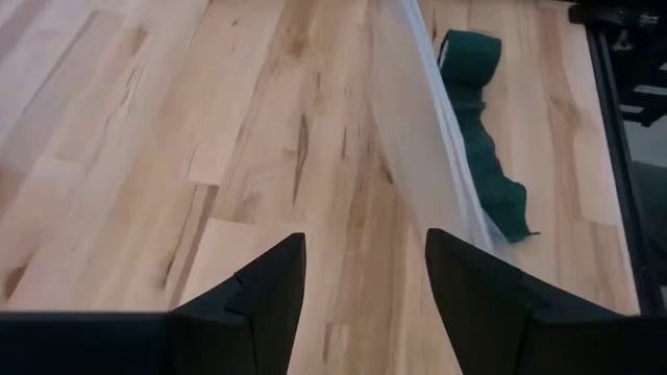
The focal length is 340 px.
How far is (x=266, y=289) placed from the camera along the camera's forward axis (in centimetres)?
6.6

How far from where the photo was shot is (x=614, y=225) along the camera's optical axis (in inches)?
11.73

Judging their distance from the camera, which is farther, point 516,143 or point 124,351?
point 516,143

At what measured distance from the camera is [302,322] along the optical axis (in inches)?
10.21

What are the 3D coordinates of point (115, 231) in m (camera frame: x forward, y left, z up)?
(0.285, 0.188, -0.035)

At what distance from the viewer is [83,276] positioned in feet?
0.882

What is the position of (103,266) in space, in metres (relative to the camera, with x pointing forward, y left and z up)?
(0.273, 0.190, -0.061)

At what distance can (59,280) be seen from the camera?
26.7 centimetres

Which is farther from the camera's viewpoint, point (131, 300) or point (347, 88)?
point (347, 88)

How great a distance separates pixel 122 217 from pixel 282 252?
266mm

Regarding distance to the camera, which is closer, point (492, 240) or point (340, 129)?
point (492, 240)

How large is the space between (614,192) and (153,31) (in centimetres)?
50.8

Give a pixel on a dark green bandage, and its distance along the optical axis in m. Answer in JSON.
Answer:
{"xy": [479, 136], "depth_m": 0.328}

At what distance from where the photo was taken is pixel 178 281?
0.883 ft

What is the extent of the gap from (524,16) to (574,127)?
0.540 ft

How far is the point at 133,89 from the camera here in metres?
0.348

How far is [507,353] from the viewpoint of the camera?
2.57 inches

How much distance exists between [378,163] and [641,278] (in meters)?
0.240
